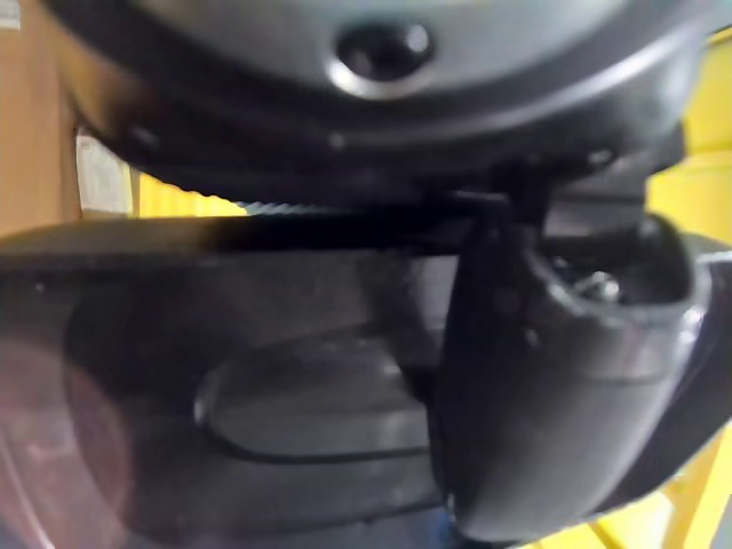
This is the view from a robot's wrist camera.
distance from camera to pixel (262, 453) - 93 millimeters
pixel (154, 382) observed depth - 79 millimeters
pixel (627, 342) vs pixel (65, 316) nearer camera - pixel (627, 342)
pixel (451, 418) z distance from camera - 76 millimeters
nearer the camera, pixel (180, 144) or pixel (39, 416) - pixel (180, 144)
